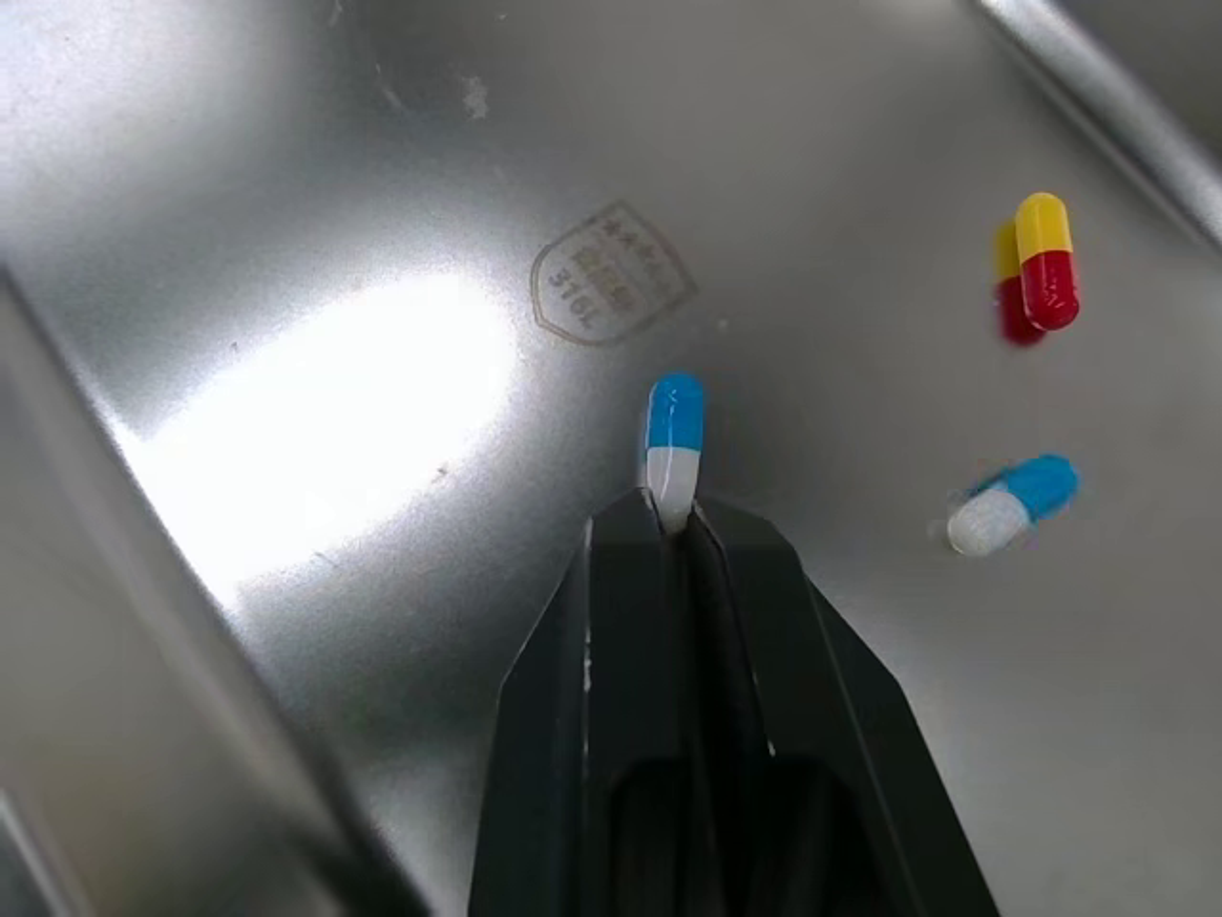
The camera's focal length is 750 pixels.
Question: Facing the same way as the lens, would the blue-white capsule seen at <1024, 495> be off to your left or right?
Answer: right

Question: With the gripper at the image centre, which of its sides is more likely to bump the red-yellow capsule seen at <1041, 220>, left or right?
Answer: right

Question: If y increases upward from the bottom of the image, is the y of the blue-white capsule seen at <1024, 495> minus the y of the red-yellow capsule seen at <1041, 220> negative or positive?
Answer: negative

